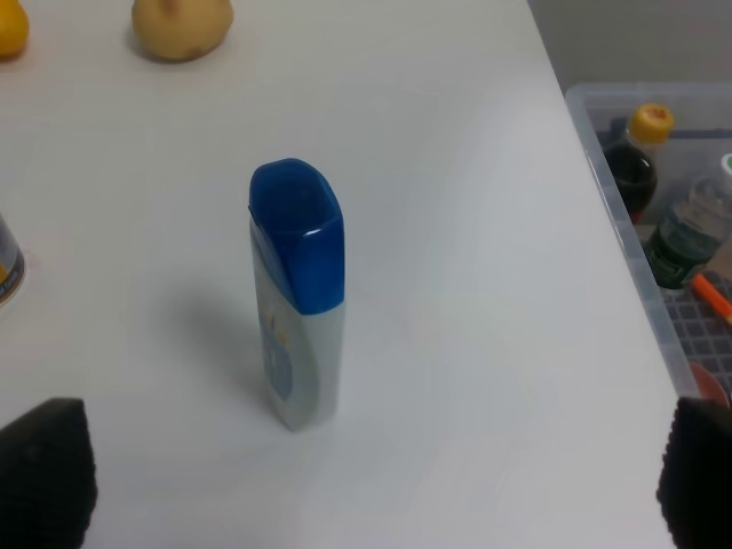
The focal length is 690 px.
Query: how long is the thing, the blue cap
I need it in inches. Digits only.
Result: 2.5
